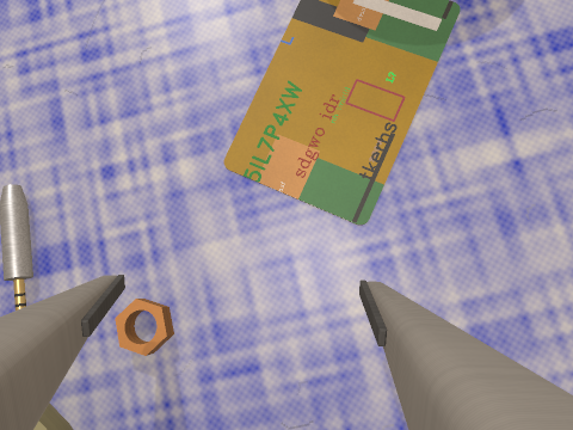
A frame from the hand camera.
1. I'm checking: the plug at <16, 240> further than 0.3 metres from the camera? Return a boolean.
False
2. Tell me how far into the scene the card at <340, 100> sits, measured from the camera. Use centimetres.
16.5
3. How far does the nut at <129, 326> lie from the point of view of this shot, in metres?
0.152
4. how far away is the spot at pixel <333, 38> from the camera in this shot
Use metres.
0.169
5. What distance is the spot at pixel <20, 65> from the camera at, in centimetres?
17.7
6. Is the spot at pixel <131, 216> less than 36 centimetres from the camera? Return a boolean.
True
